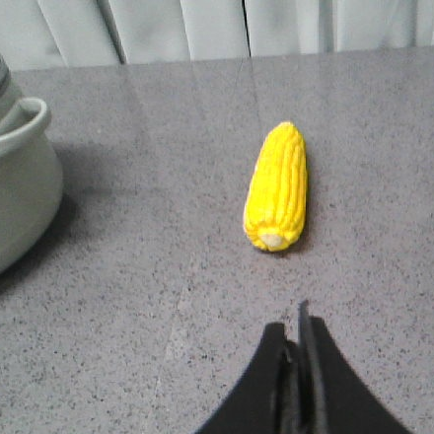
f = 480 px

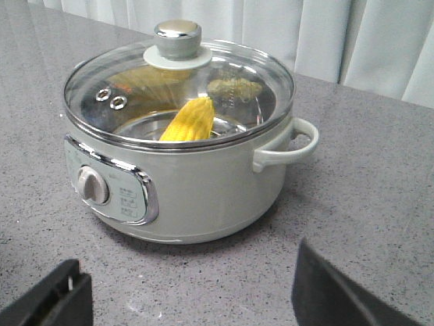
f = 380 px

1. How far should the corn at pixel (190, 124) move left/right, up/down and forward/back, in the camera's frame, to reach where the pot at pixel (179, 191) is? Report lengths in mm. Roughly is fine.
12mm left, 73mm down, 94mm back
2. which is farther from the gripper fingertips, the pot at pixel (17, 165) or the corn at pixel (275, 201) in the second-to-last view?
the pot
